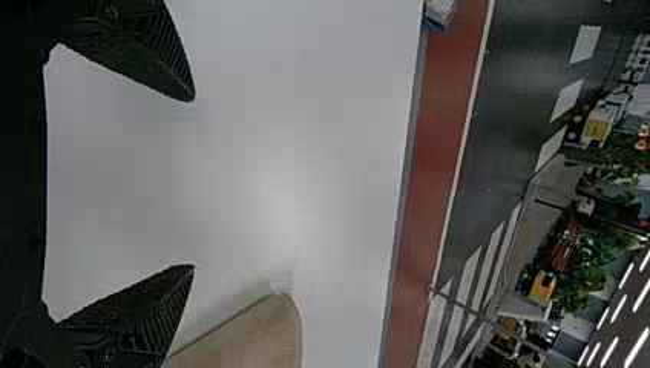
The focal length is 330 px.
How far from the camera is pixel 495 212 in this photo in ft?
15.02

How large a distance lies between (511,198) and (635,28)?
25.068ft

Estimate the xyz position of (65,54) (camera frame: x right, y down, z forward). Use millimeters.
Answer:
(-153, -76, 194)

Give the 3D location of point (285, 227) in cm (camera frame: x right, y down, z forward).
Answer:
(-4.5, 5.2, 38.2)

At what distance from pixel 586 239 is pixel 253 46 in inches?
429.83

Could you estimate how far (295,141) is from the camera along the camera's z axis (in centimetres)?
35.0

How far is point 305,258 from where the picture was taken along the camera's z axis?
428 millimetres

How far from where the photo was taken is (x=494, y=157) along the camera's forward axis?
3.72 metres

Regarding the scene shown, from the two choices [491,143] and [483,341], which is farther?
[483,341]

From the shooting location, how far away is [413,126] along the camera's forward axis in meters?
2.21

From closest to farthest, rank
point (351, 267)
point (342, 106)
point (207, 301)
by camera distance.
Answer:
point (207, 301) → point (342, 106) → point (351, 267)

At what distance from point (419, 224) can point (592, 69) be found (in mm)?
6780

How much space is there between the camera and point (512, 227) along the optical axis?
5.84 m

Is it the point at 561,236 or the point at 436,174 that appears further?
the point at 561,236

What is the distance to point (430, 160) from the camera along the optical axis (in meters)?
2.56

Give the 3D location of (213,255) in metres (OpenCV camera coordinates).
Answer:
(-0.107, 0.070, 0.320)

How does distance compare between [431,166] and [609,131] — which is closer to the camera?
[431,166]

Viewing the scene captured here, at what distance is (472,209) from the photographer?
12.223 feet

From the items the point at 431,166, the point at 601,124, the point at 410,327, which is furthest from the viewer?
the point at 601,124

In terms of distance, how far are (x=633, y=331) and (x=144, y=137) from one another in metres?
10.86

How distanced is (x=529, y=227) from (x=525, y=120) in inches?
145.73

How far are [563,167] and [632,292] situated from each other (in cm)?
369.2

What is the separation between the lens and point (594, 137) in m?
7.00
